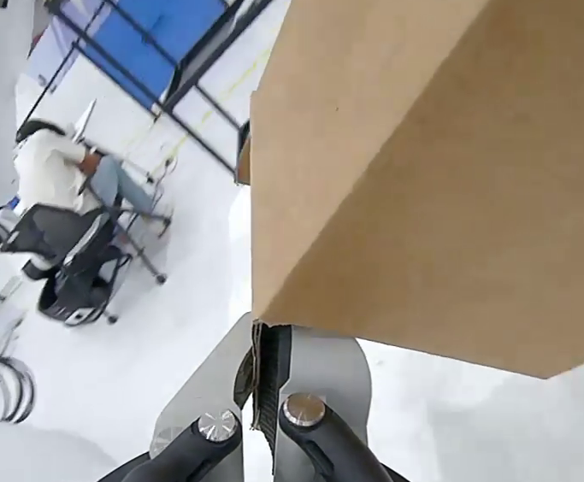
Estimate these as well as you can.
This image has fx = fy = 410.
Query: Pixel (415, 392) vs pixel (230, 419), which is nearer the lens?
Result: pixel (230, 419)
Query: distance from camera to pixel (189, 155)?
Result: 3154mm
Query: Where along the depth axis is pixel (56, 446), counting from the camera?
Result: 315mm
Query: Give the depth of pixel (427, 388) relative to the camera.
Result: 254mm
Query: From the camera's point of view, is pixel (308, 373) or pixel (120, 308) farther away?
Result: pixel (120, 308)
